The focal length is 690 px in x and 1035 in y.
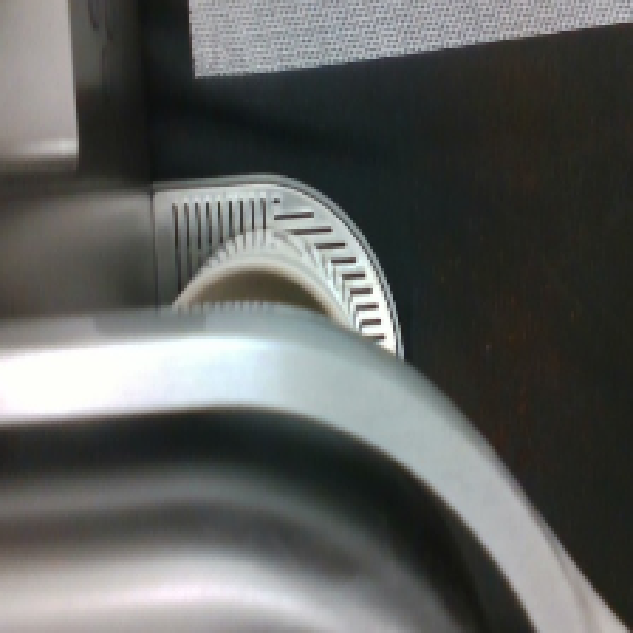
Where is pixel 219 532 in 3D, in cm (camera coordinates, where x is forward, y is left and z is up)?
(9.1, 1.4, -1.9)

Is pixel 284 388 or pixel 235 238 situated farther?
pixel 235 238

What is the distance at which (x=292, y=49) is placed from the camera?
1.237ft

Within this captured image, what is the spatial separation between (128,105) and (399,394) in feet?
0.857

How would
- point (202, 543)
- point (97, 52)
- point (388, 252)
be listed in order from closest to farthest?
point (202, 543) → point (97, 52) → point (388, 252)

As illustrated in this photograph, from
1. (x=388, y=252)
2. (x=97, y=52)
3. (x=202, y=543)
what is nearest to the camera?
(x=202, y=543)

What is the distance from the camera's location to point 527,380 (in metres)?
0.398

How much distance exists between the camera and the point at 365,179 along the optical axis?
0.384m

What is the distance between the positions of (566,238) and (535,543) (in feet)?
1.027

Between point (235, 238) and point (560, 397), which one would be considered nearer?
point (235, 238)

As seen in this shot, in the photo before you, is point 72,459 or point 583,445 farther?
point 583,445

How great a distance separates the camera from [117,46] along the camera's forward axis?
1.018 ft

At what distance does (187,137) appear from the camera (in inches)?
14.82

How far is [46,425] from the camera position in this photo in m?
0.095

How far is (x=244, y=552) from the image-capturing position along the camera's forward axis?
9.0 centimetres

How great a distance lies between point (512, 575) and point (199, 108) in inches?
12.13

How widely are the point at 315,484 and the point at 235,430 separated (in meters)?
0.012

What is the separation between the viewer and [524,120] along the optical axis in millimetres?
385

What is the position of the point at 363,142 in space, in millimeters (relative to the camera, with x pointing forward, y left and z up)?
(382, -20, 64)

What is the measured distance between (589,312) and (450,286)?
0.079m

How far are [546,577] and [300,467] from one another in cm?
3.7

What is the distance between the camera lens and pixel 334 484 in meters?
0.098

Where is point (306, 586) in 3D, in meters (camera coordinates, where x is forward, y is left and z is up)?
(0.088, 0.003, -0.023)
